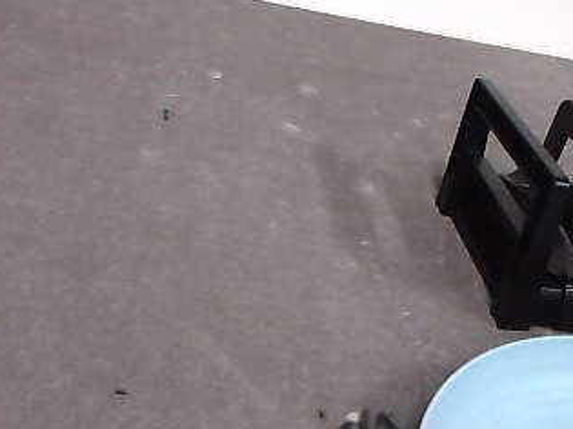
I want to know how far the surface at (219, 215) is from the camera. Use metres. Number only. 0.420
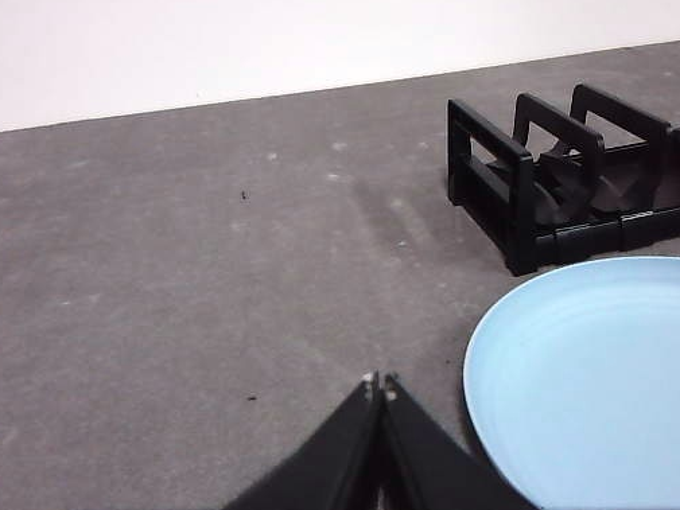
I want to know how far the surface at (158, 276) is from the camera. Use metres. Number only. 0.419
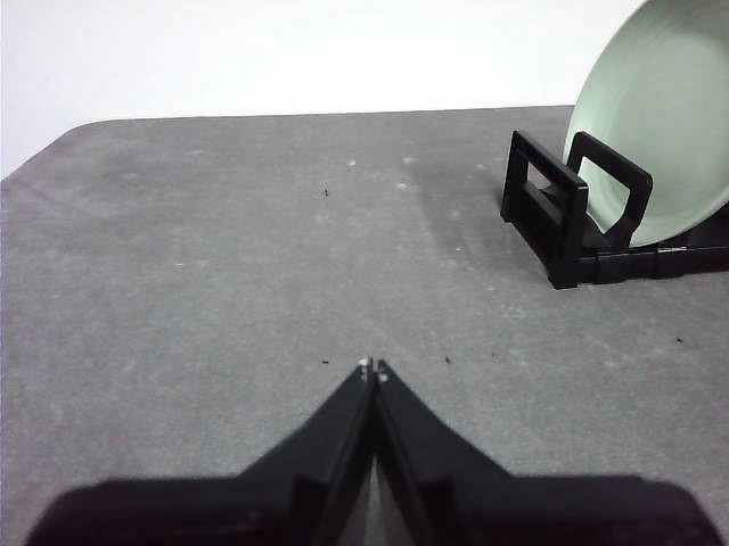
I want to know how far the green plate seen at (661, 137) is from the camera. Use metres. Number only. 0.394
